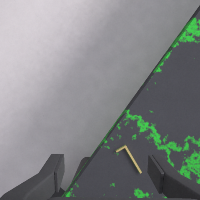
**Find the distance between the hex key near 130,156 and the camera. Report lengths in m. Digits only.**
0.231

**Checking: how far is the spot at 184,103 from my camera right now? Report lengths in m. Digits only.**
0.239

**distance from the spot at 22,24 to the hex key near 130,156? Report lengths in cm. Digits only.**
110.9

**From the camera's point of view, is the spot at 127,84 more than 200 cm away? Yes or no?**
no

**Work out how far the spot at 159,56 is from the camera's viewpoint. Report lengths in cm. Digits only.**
96.9

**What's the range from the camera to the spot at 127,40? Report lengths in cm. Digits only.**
97.9

